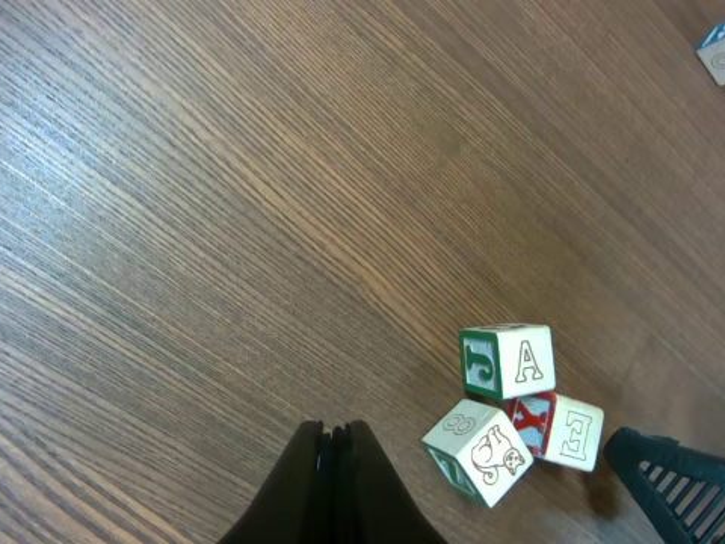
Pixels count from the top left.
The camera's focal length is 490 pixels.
State the distance between the gripper fingertips and the lettered cube at (508, 349). In cm, please. No need to be exact. Leave out the unit.
14
